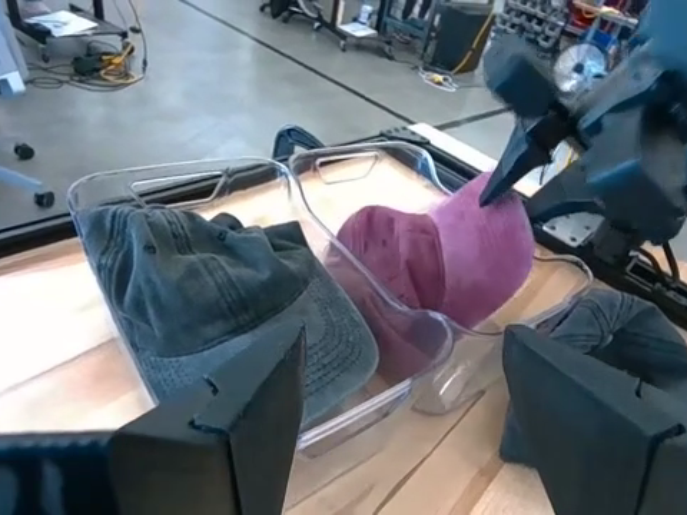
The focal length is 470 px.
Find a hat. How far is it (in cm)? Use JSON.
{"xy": [208, 281], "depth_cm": 29.9}
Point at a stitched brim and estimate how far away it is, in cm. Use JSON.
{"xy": [341, 348], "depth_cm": 31.2}
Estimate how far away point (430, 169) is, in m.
0.69
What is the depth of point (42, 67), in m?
2.64
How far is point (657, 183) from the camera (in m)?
0.25
